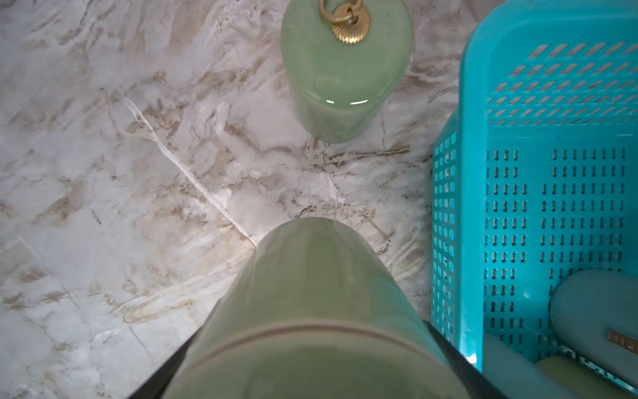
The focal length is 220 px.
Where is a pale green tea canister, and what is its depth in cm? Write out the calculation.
Location: (346, 43)
Opposite edges: (285, 71), (404, 71)
Size in the image = 404 − 285 = 119 px
Real size ≈ 7.1 cm
Depth = focal length × real size / size in the image = 220 × 7.1 / 119 = 13.1 cm
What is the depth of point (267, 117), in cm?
21.9
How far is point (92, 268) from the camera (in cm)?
22.6
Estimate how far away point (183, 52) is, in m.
0.219
